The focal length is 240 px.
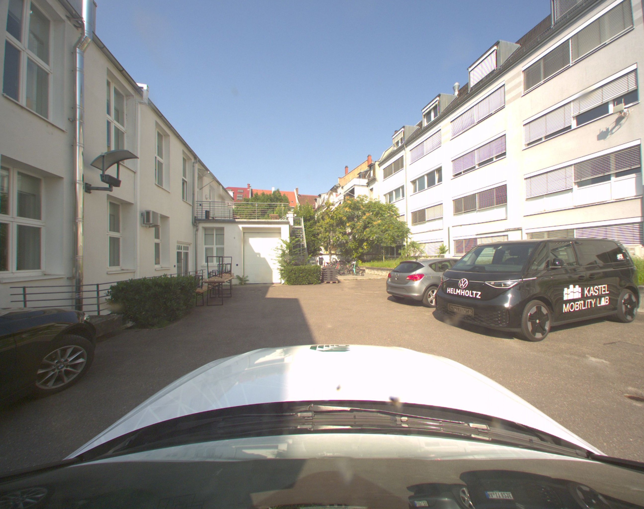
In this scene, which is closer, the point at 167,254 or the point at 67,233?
the point at 67,233

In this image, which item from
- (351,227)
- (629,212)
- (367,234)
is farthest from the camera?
(351,227)

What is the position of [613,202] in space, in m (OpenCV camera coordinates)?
(12.28, -2.12, 10.33)

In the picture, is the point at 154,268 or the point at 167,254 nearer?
the point at 154,268

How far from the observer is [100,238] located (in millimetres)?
7166

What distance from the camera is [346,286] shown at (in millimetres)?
13041

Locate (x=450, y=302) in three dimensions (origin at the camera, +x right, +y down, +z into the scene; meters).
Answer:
(2.67, 1.04, 5.18)

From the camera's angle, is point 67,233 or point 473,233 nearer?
point 67,233

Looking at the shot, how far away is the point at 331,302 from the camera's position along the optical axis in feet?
26.7

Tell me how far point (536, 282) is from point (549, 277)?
493 mm

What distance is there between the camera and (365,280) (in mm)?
16052

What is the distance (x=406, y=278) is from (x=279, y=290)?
19.9ft

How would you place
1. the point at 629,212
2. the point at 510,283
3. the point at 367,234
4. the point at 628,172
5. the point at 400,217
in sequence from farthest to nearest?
the point at 400,217 > the point at 367,234 > the point at 628,172 > the point at 629,212 > the point at 510,283

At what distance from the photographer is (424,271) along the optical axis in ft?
24.1

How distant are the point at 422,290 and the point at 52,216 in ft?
32.5

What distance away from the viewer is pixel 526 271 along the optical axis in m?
4.47

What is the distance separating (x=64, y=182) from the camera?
6.06m

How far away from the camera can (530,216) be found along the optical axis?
13.4m

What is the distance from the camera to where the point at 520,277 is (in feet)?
14.3

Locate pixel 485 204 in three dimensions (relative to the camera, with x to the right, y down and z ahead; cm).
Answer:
(1293, -392, 1959)

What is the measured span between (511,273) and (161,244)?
43.5ft

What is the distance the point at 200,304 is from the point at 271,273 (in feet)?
27.7

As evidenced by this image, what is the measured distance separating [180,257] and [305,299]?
859 cm
